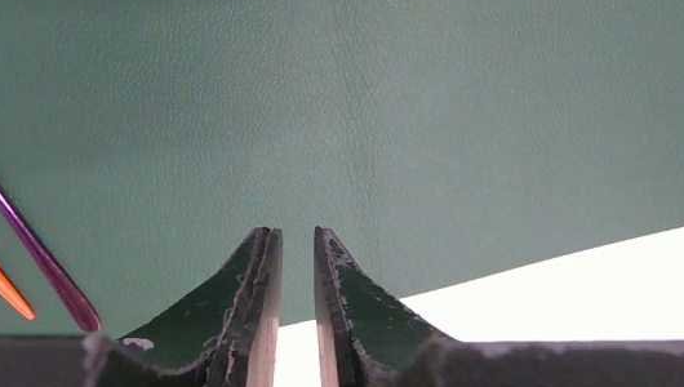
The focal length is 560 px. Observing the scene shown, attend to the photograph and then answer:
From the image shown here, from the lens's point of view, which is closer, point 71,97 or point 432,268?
point 71,97

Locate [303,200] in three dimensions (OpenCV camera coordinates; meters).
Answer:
(-0.015, 0.003, 0.219)

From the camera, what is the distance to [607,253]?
0.276 metres

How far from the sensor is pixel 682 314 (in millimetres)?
326

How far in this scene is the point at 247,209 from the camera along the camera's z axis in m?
0.215

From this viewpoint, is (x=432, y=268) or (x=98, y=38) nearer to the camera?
(x=98, y=38)

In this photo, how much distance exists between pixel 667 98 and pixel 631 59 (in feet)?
0.091

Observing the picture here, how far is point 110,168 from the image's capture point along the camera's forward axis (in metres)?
0.193

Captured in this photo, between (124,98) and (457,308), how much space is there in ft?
0.600

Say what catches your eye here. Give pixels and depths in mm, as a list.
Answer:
- mat (328, 49): 185 mm

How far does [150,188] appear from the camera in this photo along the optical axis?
0.659 ft

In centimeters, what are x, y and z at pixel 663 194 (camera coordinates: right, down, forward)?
(14.3, 0.0, 25.9)

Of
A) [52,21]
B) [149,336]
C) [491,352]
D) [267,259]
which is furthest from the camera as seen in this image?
[52,21]

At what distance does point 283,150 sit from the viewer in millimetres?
204

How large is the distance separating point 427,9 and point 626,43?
79mm

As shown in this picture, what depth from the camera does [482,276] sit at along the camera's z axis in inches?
10.47

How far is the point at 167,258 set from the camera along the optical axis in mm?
221

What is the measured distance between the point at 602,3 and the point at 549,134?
52 millimetres
